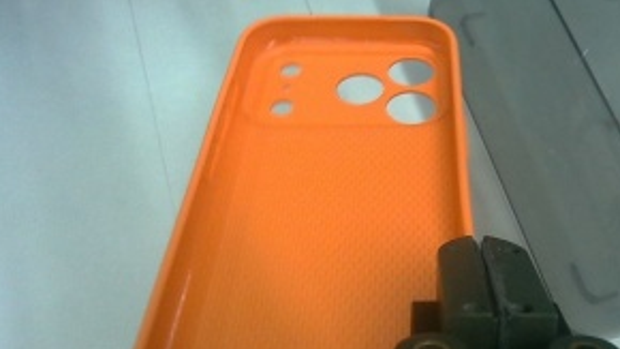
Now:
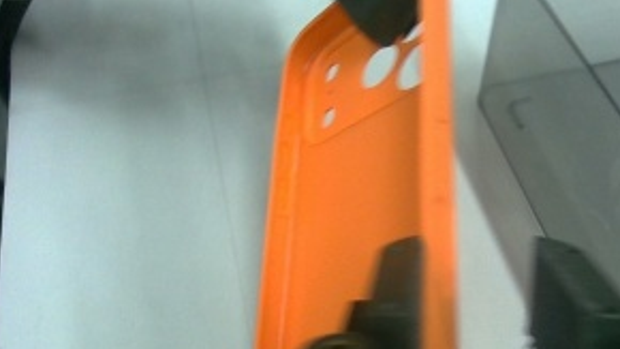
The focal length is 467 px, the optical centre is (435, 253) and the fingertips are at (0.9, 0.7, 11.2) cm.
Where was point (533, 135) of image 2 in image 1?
[484, 55]
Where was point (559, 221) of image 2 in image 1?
[509, 153]
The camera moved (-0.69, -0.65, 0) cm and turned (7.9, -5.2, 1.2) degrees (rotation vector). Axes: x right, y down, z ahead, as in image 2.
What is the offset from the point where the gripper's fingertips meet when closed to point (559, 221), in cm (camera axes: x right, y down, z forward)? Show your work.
Same point in image 1: (509, 153)
Lens distortion: small
With the camera's turn undone = (509, 153) rotated by (-7.9, 5.2, -1.2) degrees = (550, 216)
Disparity in x = 550 - 559 = -9 px, too small to triangulate
Estimated depth ≈ 23.9 cm
Right of the camera = (x - centre x) × depth / focal length = (559 - 435) × 23.9 / 467 = 6.3 cm
Down from the camera = (y - centre y) × depth / focal length = (221 - 253) × 23.9 / 467 = -1.6 cm
From the fingertips = (right, down, depth) - fingertips = (6.3, -1.6, 23.9) - (0.9, 0.7, 11.2) = (5.4, -2.3, 12.7) cm
If I closed now, would that point be between the fingertips? no
